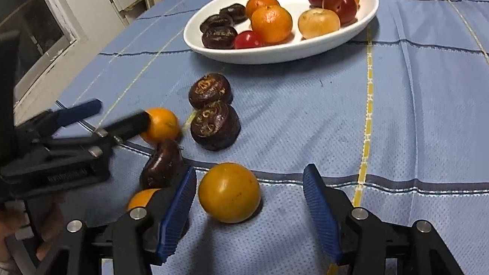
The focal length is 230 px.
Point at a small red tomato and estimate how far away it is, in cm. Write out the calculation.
Location: (248, 38)
Edge pixels: (234, 41), (260, 37)
Size in pixels = √((260 − 234)² + (41 − 37)²) = 26 px
Real size ≈ 2.7 cm
Distance = focal length × real size / size in pixels = 230 × 2.7 / 26 = 23.9 cm
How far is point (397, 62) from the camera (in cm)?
18.7
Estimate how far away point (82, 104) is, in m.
0.204
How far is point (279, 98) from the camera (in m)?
0.199
